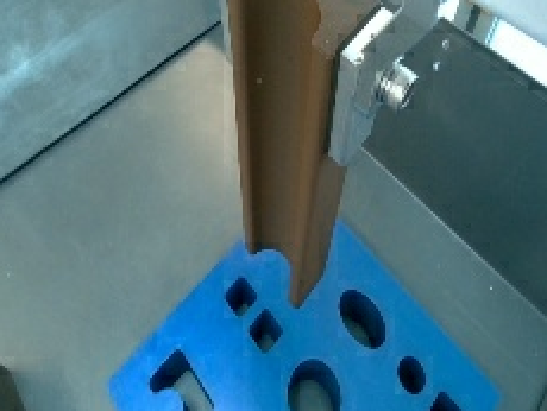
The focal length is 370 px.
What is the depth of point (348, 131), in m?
0.121
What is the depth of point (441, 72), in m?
0.359
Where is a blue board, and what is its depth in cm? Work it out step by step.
Position in the image: (403, 395)
Opposite edges: (139, 346), (457, 346)
Size in the image = 457 - 139 = 318 px
True size ≈ 26.6 cm
Distance = focal length × true size / size in the image = 370 × 26.6 / 318 = 30.9 cm
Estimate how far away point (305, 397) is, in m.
0.332
